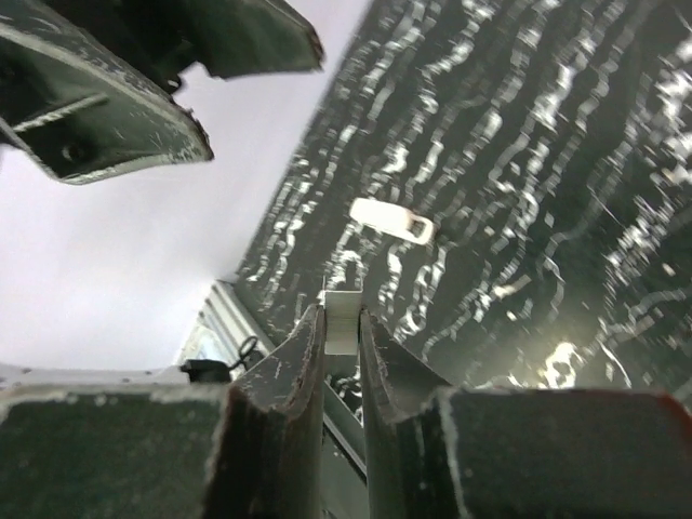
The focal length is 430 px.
The camera is separated from the point at (210,25) by 6.3 inches.
Seen from the camera, the point at (231,52) lies at a depth of 6.5 inches.
Measured in 3D, the distance from the small whitish strip at (343,325) to the point at (218,238) is 26.3 inches.
By my estimate, the point at (433,170) is 19.8 inches from the camera.
The camera is separated from the point at (256,315) by 27.4 inches.
The camera is separated from the small whitish strip at (343,325) by 5.8 inches.
Of the point at (218,238) and the point at (612,198), the shallower in depth is the point at (612,198).
